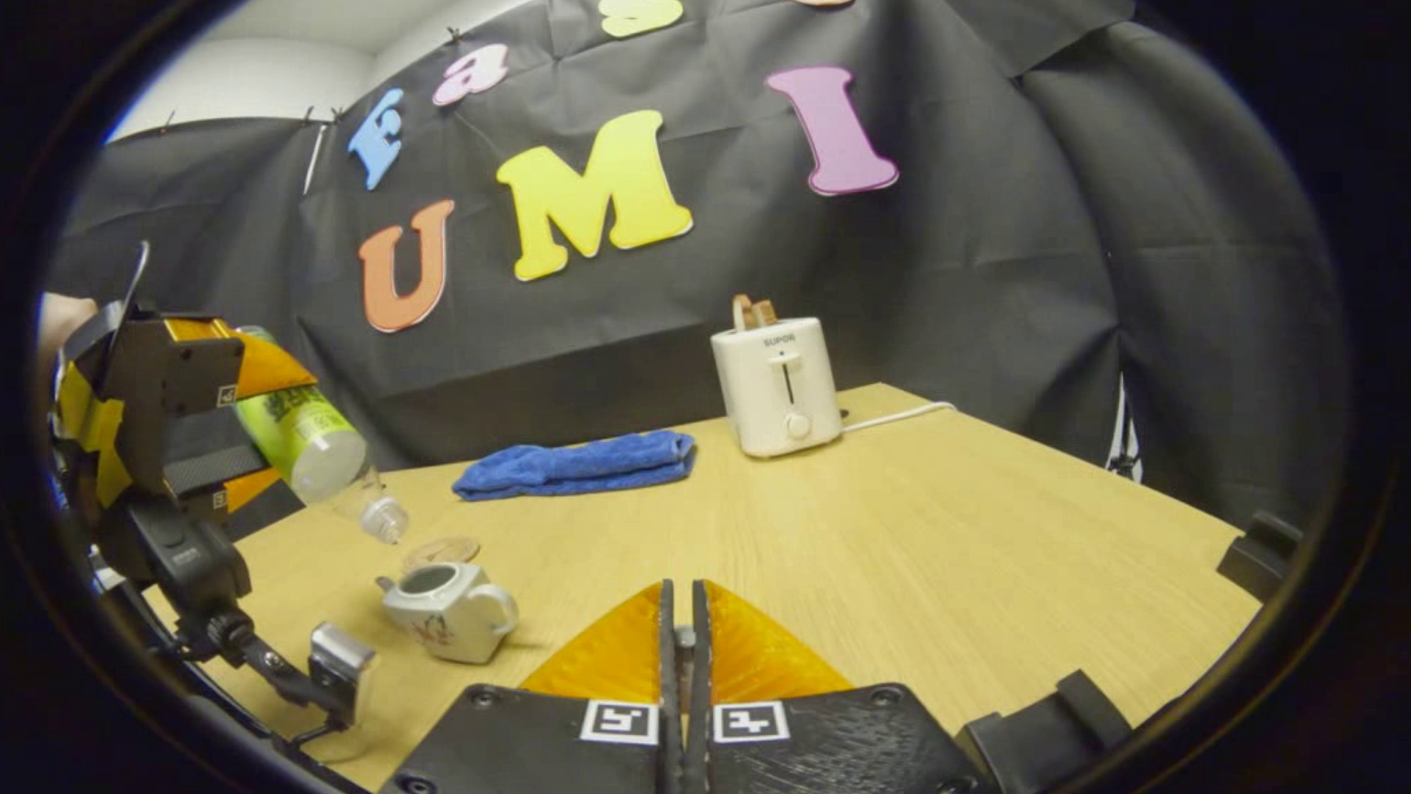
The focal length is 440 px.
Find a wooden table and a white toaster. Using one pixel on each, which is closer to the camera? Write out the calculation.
Wooden table: at (904, 531), depth ≈ 26.2 cm
White toaster: at (775, 388), depth ≈ 48.2 cm
Compare the depths: 26.2 < 48.2
Closer: wooden table
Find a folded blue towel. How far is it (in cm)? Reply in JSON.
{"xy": [575, 464], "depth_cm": 52.3}
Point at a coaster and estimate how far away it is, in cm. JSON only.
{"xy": [442, 551], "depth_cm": 37.0}
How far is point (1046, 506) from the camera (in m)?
0.217
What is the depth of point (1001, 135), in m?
0.480
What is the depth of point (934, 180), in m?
0.564
